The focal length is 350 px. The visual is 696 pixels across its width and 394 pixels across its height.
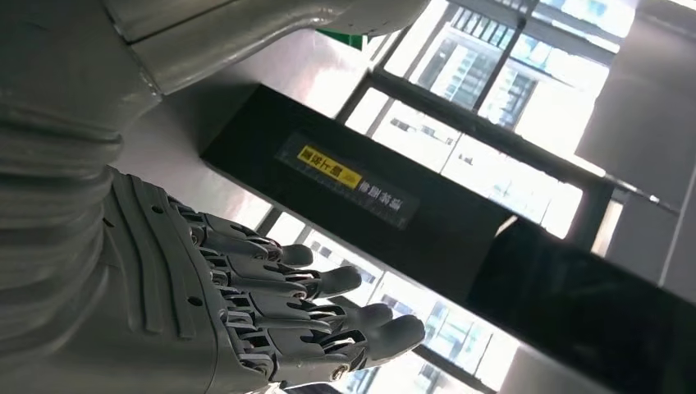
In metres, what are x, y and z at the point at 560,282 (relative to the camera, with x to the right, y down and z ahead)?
(0.260, 0.100, 0.428)

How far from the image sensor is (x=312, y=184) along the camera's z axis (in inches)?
19.32

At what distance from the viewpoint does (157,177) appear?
468 mm

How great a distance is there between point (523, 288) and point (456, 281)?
0.080 meters

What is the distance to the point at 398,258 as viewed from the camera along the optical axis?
44.9 cm

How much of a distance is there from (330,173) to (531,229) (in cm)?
27.5

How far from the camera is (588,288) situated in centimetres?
42.4

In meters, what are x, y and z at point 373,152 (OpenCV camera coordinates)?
(0.038, -0.069, 0.505)

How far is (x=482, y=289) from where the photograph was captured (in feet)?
1.408

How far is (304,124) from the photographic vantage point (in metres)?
0.523

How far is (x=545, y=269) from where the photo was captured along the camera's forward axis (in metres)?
0.434

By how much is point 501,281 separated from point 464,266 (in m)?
0.047

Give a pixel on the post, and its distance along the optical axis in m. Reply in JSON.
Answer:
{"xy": [395, 213], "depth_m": 0.472}

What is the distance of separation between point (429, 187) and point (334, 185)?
130 millimetres

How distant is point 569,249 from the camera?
444 millimetres
